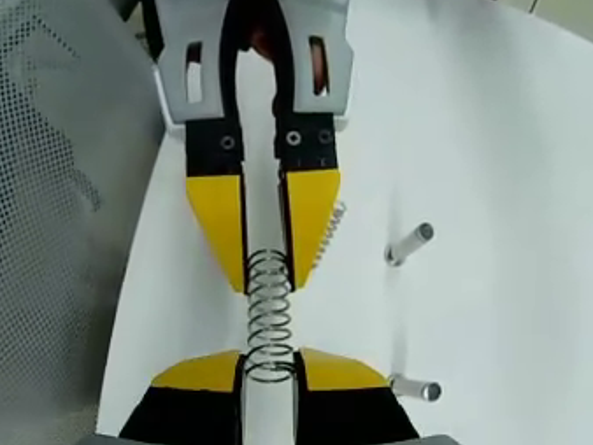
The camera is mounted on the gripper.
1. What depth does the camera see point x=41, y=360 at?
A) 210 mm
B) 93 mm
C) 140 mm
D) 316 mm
A
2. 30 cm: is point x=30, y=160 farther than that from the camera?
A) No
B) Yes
A
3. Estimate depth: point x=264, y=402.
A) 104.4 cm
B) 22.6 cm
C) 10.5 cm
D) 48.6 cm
B
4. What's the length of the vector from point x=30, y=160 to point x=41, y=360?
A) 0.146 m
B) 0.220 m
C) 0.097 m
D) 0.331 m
A
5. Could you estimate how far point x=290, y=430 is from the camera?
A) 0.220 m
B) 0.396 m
A
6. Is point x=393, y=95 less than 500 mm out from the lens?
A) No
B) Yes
B
